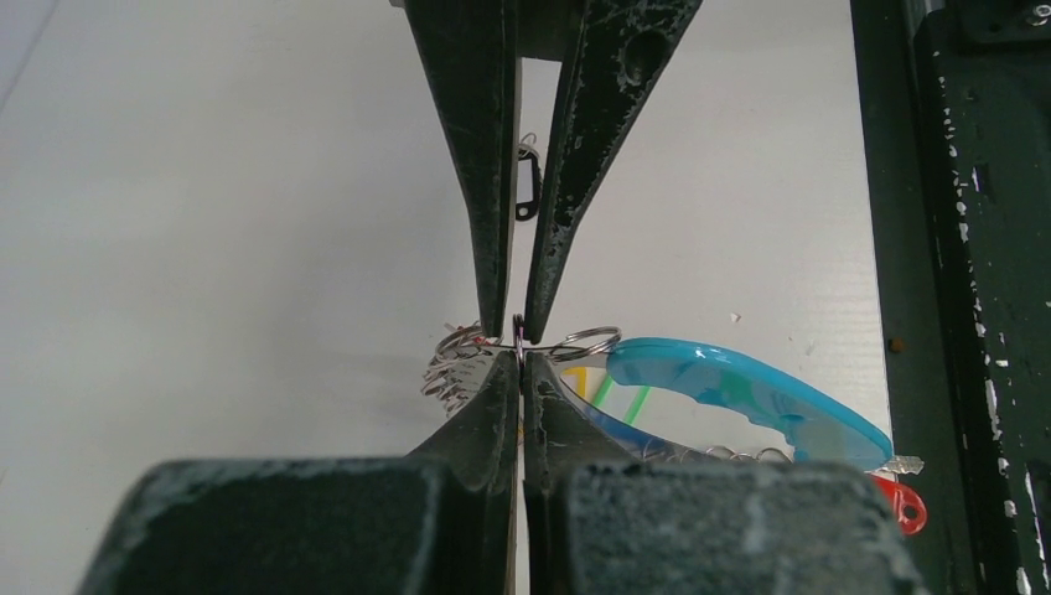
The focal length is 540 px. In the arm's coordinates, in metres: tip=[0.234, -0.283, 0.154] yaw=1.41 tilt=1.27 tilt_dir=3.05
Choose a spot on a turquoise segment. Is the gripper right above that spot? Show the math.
Turquoise segment: at (709, 372)
Where the gripper would land: (586, 433)
Error right in the picture ≈ 0.049 m
Error up in the picture ≈ -0.005 m (as if seen from straight overhead; perspective puts the point's pixel above the landing spot)
Picture right, in the arm's axes = (cos(yaw), sin(yaw)) = (cos(1.41), sin(1.41)) = (0.160, 0.987)
Picture up, in the arm's axes = (-sin(yaw), cos(yaw)) = (-0.987, 0.160)
Move = error right · picture right + error up · picture up = 0.049 · (0.160, 0.987) + (-0.005) · (-0.987, 0.160) = (0.013, 0.048) m
Target = tip + move = (0.234, -0.283) + (0.013, 0.048) = (0.247, -0.235) m
Distance to move = √(0.013² + 0.048²) = 0.050 m
Lined up (within 0.02 m)? 0.050 ≥ 0.02, so no
